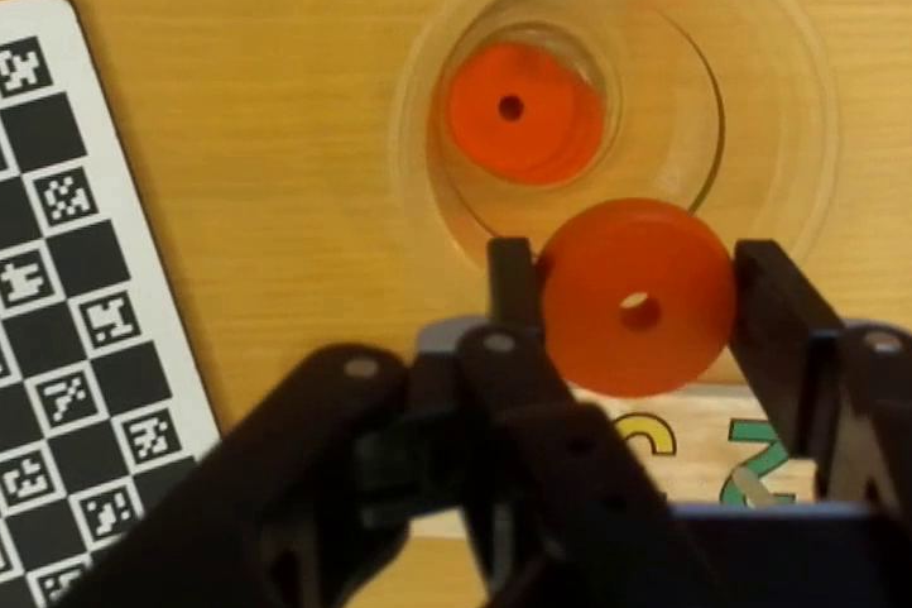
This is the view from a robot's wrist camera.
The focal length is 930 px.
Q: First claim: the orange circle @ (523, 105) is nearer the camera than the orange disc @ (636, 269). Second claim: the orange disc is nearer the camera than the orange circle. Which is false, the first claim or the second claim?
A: The first claim
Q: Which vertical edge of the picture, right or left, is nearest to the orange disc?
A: Right
